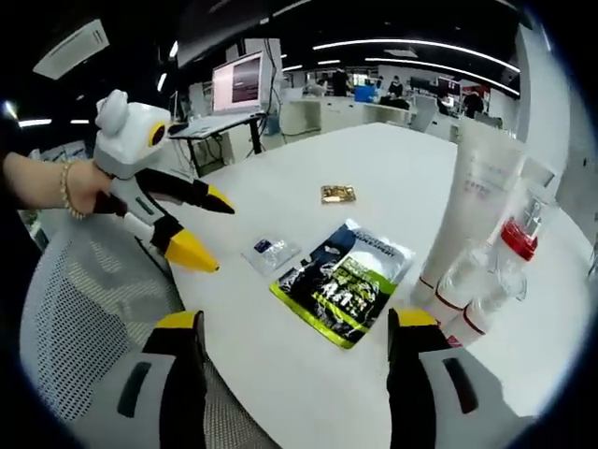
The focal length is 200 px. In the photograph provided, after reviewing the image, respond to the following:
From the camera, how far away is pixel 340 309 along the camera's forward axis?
19.1 cm

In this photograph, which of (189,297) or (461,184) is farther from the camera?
(189,297)

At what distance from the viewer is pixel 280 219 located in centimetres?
33.0

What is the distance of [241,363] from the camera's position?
0.507ft

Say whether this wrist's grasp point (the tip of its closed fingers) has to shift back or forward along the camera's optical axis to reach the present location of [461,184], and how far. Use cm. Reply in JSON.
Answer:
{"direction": "back", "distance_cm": 2.3}

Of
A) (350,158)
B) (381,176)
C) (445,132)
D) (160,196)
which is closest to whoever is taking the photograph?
(160,196)

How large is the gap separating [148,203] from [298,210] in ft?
0.796

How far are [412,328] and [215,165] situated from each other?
7.910 feet

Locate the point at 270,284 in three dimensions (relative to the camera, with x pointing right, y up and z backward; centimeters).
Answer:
(-3.0, -7.1, -22.9)

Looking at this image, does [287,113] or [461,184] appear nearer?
[461,184]

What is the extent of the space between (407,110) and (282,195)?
235.6 cm

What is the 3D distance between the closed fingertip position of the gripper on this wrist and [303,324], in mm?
75

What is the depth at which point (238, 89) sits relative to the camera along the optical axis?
2.013ft

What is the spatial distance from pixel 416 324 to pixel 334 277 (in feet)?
0.487

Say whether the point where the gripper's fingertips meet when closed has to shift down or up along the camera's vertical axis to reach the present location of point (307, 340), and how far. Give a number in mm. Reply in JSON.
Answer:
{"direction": "down", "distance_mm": 58}

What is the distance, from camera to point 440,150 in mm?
597

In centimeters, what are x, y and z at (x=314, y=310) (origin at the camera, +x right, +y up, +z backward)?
(2.0, -8.9, -19.6)

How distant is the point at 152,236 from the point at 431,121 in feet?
6.931

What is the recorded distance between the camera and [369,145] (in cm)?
62.1

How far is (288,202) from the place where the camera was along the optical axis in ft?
1.211

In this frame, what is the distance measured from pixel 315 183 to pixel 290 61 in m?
5.455

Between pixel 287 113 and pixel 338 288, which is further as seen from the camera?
pixel 287 113

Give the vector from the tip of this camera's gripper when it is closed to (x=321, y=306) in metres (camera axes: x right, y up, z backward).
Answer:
(0.016, -0.030, -0.070)

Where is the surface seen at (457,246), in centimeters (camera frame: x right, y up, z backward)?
(13.3, -1.7, -12.2)

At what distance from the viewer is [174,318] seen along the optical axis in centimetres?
8.6

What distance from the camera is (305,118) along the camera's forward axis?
11.228 ft

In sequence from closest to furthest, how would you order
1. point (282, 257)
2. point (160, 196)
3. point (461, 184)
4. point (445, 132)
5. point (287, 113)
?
1. point (461, 184)
2. point (160, 196)
3. point (282, 257)
4. point (445, 132)
5. point (287, 113)
